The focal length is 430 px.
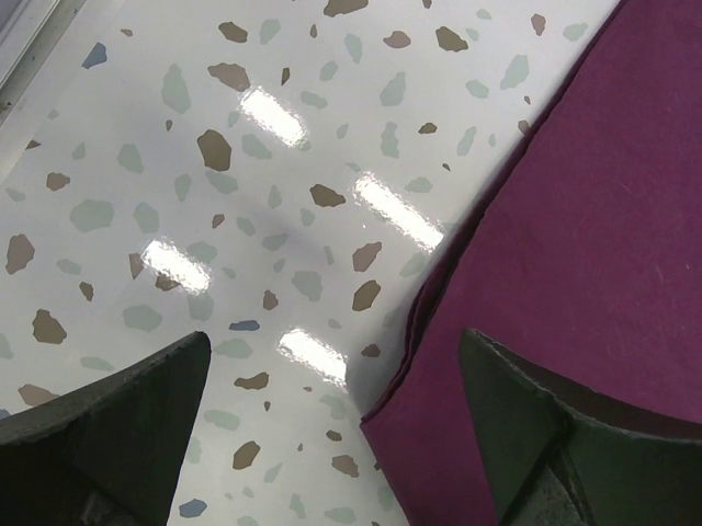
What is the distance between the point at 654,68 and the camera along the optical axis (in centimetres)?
24.8

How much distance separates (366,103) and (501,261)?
0.12 metres

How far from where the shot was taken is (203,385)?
142mm

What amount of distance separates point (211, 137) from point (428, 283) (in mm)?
142

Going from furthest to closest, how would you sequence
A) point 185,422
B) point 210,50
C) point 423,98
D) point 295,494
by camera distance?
point 295,494
point 423,98
point 210,50
point 185,422

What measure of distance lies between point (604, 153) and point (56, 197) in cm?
30.3

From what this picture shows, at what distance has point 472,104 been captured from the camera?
0.24m

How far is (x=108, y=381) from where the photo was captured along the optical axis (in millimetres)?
99

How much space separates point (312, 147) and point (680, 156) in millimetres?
227

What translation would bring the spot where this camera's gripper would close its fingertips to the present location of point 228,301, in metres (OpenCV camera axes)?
(-0.063, -0.005, 0.086)

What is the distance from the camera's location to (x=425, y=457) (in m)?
0.27

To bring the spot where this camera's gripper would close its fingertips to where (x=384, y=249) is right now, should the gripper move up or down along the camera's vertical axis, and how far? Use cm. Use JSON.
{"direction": "up", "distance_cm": 3.4}

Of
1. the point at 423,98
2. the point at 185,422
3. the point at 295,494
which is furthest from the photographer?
the point at 295,494

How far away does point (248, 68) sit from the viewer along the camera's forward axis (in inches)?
8.44

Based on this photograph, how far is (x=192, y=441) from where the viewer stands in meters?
0.24

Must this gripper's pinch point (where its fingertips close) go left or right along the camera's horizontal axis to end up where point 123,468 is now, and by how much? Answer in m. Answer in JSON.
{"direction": "left", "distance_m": 0.042}

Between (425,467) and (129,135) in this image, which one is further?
(425,467)

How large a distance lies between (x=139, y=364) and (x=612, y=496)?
0.350 ft

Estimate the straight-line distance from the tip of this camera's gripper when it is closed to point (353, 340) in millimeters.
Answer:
103

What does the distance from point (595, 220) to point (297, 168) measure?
0.18m

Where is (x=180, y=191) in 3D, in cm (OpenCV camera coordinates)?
(-9.2, -3.9, 22.0)

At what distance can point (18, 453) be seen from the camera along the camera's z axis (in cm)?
6.2

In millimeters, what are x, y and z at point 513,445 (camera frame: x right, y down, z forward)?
(37, 42, 100)

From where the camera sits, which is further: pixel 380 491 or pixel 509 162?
pixel 380 491

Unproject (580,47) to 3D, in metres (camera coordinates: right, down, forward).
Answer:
(0.127, -0.124, 0.240)

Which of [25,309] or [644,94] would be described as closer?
[25,309]

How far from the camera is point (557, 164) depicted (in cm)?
24.8
